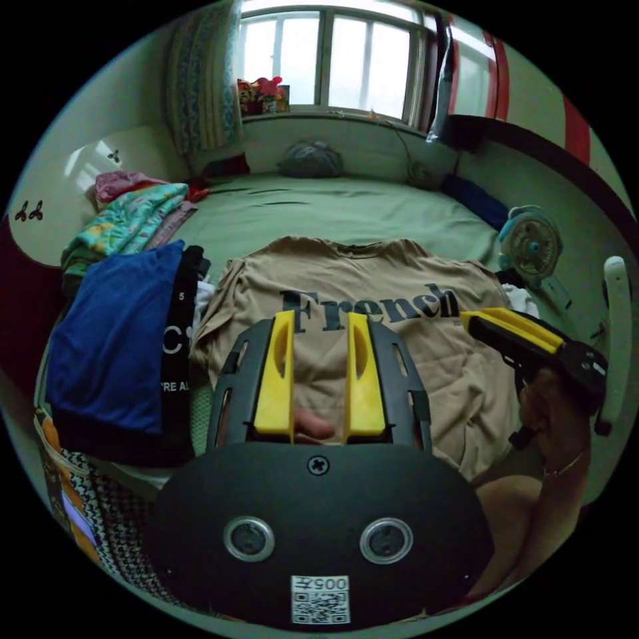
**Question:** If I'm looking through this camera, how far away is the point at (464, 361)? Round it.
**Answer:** 16 inches

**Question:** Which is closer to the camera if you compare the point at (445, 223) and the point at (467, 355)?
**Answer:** The point at (467, 355)

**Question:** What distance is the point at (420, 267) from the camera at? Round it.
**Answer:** 24 inches

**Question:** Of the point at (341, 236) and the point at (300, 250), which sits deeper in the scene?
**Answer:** The point at (341, 236)

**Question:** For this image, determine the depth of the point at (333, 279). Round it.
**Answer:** 21 inches

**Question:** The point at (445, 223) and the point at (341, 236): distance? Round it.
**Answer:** 32 inches

